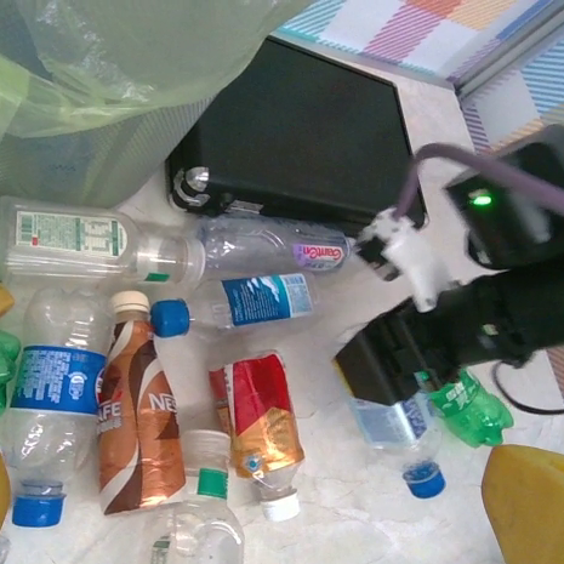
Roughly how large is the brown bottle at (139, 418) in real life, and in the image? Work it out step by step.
Real size ≈ 16.0 cm
Edges: (137, 291), (142, 507)
Size in the image = √((142 - 137)² + (507 - 291)²) = 216 px
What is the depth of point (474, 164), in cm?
26.8
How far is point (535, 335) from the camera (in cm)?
28.8
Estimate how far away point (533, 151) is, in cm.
24.8
